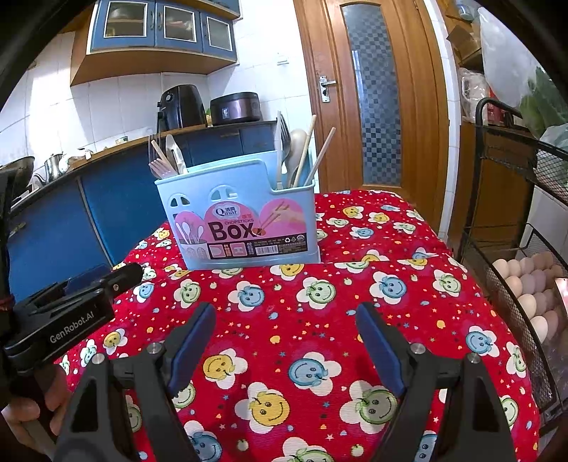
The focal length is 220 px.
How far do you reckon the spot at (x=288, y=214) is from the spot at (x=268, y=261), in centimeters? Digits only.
6.5

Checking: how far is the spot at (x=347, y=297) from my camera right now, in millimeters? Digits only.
201

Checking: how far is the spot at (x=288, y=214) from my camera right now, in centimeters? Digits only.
23.3

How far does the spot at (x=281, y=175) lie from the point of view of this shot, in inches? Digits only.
10.4

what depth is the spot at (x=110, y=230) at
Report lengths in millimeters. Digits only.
509

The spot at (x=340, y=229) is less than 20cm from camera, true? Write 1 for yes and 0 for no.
0

